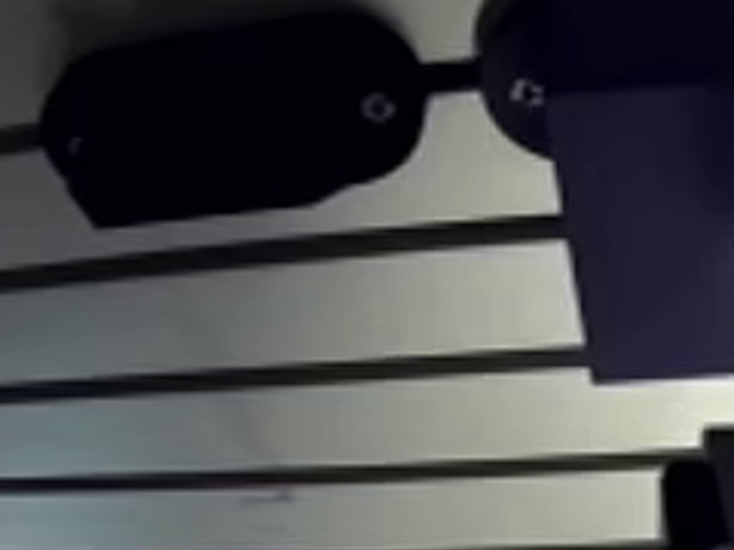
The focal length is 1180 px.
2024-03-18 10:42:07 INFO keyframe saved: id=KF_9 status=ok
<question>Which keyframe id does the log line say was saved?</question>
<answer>KF_9</answer>
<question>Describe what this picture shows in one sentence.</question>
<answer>A blurry close-up shows a pale surface crossed by dark parallel lines, with several dark shapes along the top and right side.</answer>
<question>What's the depth to the point near (230,105), in centimetres? Round it.</question>
<answer>Around 29 centimeters.</answer>
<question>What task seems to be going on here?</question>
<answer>No clear task can be made out from this blurry close-up.</answer>
<question>What distance is the slotted table near (62,383) from the camera at, in centimetres? Round it.</question>
<answer>Around 40 centimeters.</answer>
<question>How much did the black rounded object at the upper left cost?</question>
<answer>The photo can't show its price, so I can't tell.</answer>
